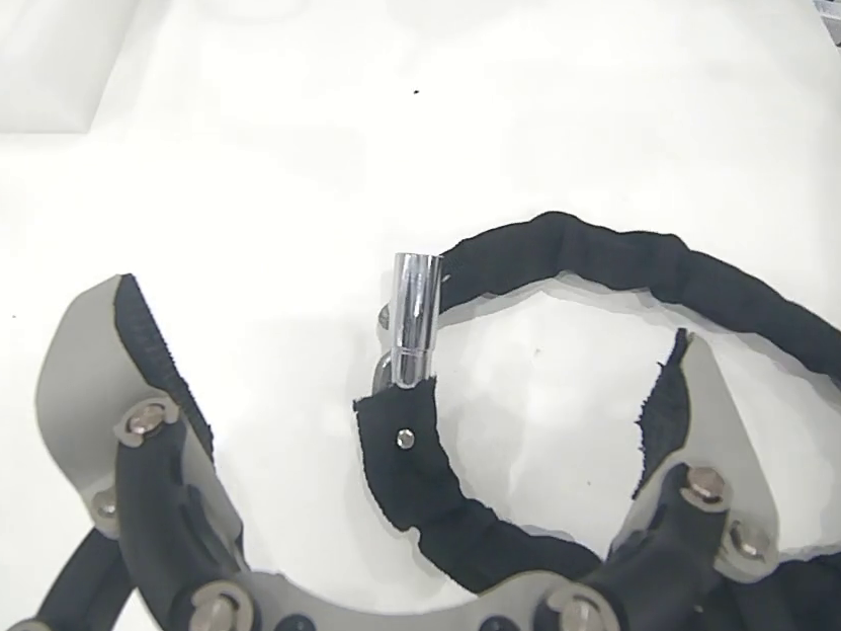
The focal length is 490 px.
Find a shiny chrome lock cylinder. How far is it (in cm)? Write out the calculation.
Location: (417, 319)
Edges: (401, 388), (417, 254)
Span in pixels = √((417 − 401)² + (388 − 254)²) = 135 px
Physical span ≈ 4.9 cm
Depth = focal length × physical span ÷ span in pixels = 490 × 4.9 ÷ 135 = 17.8 cm
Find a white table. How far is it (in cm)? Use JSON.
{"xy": [492, 8], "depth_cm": 28.6}
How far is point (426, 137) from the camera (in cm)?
25.3
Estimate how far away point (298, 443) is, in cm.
19.9
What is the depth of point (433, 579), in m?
0.18
